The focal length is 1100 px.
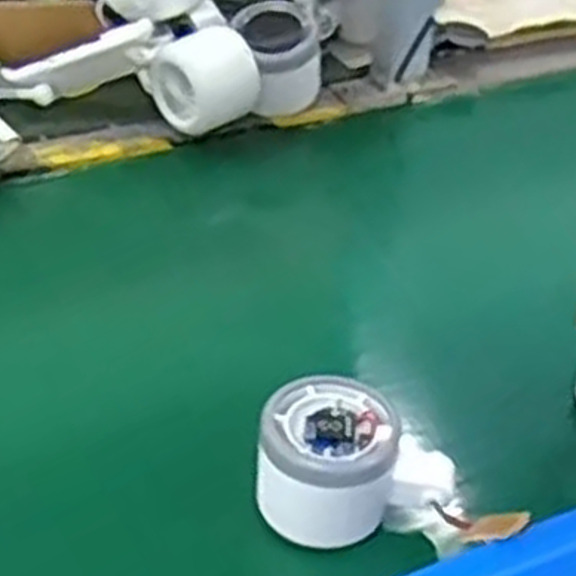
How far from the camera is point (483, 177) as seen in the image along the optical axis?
0.85 meters

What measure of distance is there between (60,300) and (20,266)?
34mm

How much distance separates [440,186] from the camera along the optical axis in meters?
0.84

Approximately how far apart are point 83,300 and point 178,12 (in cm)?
20.0

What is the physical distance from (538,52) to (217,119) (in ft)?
0.94

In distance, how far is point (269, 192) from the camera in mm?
779

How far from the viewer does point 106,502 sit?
75.7 cm

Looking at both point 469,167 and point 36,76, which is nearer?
point 36,76

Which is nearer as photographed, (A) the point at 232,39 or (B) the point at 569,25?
(A) the point at 232,39

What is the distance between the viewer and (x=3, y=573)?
2.444 feet

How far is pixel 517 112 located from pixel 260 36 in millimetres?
228

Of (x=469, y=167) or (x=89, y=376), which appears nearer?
(x=89, y=376)

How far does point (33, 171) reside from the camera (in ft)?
2.26

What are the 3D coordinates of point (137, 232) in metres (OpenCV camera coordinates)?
(-0.098, -0.036, 0.727)

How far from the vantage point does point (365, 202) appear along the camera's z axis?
0.82 meters

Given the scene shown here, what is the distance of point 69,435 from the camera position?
749 mm

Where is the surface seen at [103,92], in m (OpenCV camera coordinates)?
(-0.126, -0.132, 0.771)

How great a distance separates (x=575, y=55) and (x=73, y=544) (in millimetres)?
532

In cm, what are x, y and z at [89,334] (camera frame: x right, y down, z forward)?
(-13.4, 3.2, 74.2)

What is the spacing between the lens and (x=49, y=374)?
2.429ft

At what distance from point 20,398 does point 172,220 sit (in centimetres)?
15.9
